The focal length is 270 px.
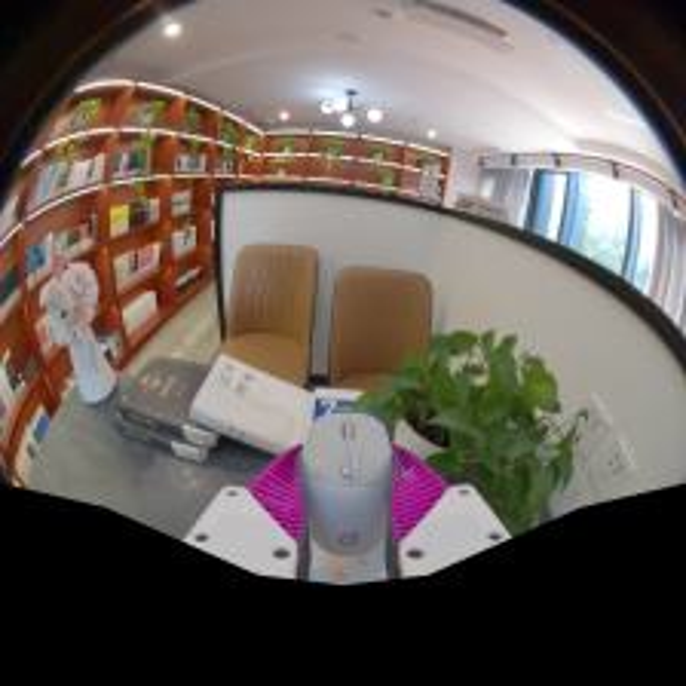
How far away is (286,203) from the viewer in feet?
3.759

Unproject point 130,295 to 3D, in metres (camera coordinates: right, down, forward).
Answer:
(-1.842, -0.403, 1.723)

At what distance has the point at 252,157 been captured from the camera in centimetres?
332.2

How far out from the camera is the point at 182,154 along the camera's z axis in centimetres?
174.7

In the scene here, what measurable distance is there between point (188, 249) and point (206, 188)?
2.398ft

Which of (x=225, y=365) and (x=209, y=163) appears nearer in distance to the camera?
(x=225, y=365)

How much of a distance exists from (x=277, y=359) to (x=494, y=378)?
3.110 feet

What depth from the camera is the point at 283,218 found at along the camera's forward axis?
118.4cm

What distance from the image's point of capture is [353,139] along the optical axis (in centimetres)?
342.0

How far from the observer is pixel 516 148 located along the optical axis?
6.714ft

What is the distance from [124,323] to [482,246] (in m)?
2.260

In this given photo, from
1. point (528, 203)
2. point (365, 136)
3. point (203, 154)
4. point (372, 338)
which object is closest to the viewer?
point (372, 338)

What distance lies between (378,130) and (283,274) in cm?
381.6

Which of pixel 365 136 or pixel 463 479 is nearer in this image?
pixel 463 479

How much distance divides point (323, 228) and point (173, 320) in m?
1.929

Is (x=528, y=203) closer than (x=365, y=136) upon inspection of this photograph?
Yes

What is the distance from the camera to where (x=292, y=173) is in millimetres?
3751

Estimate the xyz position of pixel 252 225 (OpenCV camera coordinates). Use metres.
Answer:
(-0.454, -0.585, 1.195)

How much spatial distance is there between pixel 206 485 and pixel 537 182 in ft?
13.113

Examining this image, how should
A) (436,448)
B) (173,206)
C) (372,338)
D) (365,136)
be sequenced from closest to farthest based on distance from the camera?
1. (436,448)
2. (372,338)
3. (173,206)
4. (365,136)

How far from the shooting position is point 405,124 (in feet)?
8.746

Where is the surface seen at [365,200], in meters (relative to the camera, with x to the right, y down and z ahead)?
(0.105, -0.667, 1.137)

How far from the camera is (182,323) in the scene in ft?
7.396
